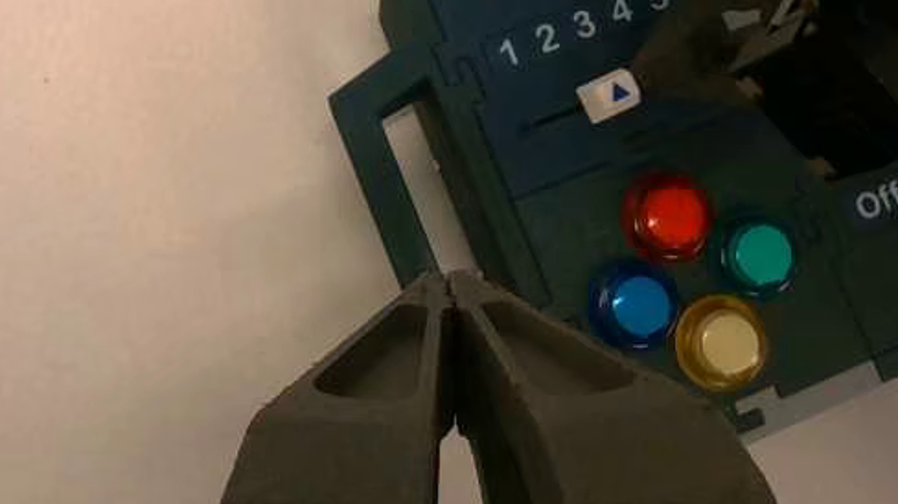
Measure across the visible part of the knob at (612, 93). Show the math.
True span ≈ 2.1 cm
Edges: (581, 108), (636, 83)
Span in the image = √((636 - 581)² + (108 - 83)²) = 60 px
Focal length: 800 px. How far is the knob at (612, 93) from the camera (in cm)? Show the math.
Distance = focal length × true span / span in the image = 800 × 2.1 / 60 = 28.0 cm
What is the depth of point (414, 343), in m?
0.11
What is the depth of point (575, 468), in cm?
7.5
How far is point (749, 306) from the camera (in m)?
0.28
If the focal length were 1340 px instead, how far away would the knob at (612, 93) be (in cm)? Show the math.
Distance = focal length × true span / span in the image = 1340 × 2.1 / 60 = 46.9 cm
